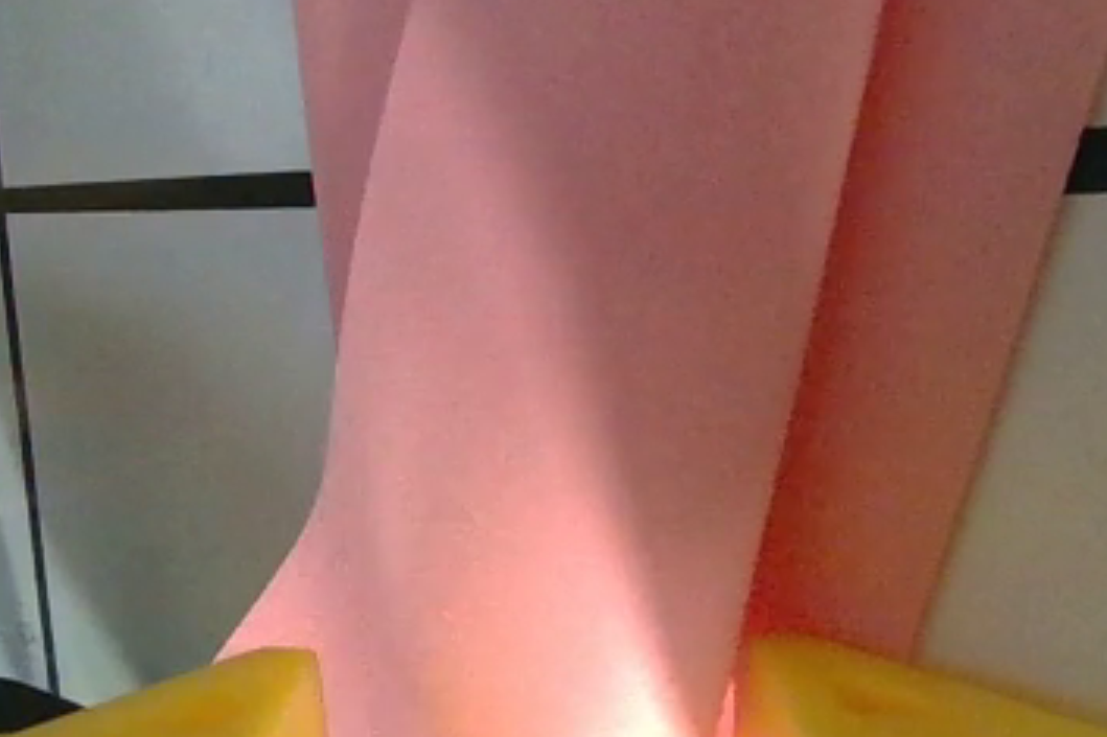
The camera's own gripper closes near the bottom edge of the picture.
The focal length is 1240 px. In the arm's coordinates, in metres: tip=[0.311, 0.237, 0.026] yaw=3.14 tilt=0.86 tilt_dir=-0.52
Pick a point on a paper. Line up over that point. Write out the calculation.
Paper: at (656, 274)
Spot straight below the gripper: (564, 690)
Offset right in the picture ≈ 0.010 m
Offset up in the picture ≈ 0.033 m
Picture right, in the arm's axes = (cos(yaw), sin(yaw)) = (cos(3.14), sin(3.14)) = (-1.000, 0.002)
Picture up, in the arm's axes = (-sin(yaw), cos(yaw)) = (-0.002, -1.000)
Move = offset right × picture right + offset up × picture up = 0.010 × (-1.000, 0.002) + 0.033 × (-0.002, -1.000) = (-0.010, -0.033) m
Goal = tip + move = (0.311, 0.237) + (-0.010, -0.033) = (0.301, 0.204) m
Length of the move = √((-0.010)² + (-0.033)²) = 0.034 m
Lined up before moving (within 0.02 m)? 0.034 ≥ 0.02, so no
